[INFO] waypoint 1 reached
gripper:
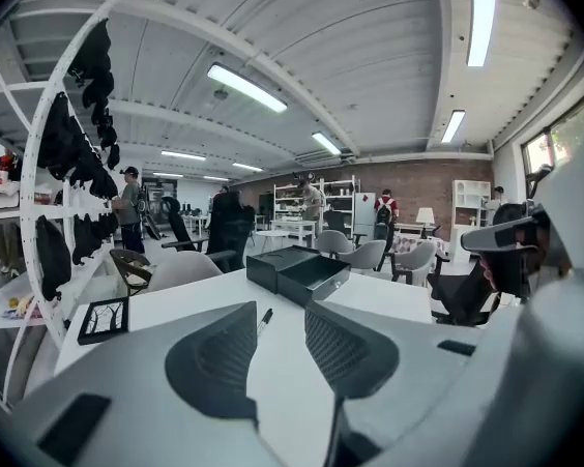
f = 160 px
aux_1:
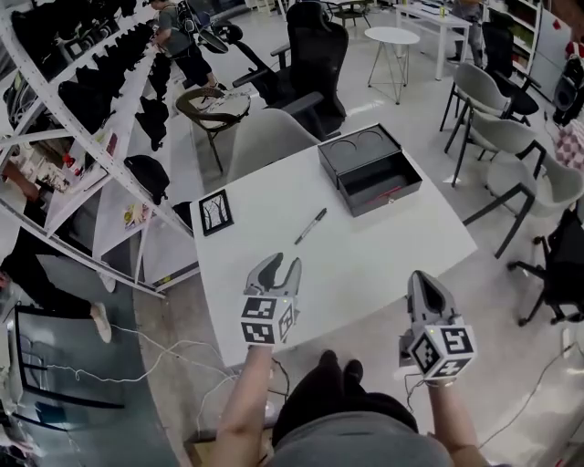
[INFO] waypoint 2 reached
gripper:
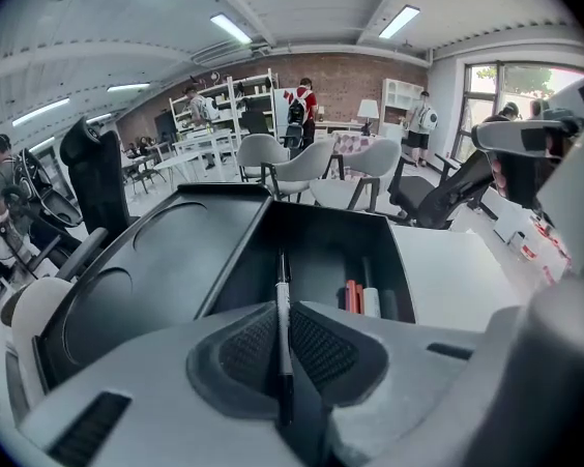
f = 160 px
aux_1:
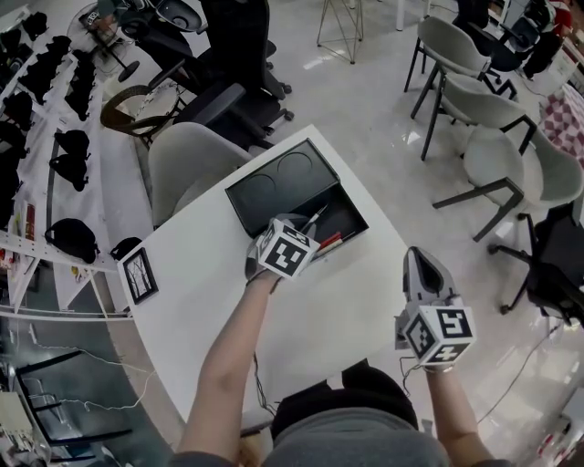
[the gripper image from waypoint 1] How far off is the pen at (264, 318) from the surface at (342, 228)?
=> ~8.2 feet
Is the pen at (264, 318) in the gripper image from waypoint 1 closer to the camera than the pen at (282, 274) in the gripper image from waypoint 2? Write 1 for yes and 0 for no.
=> 0
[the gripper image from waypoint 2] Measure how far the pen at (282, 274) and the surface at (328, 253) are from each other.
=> ~0.3 feet
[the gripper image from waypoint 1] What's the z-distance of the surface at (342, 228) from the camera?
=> ~8.6 feet
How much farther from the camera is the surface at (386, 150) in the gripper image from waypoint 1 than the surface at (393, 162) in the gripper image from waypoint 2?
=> 9.9 feet
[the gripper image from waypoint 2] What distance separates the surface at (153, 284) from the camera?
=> ~0.3 feet
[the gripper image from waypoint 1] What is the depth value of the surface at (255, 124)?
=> ~9.2 feet
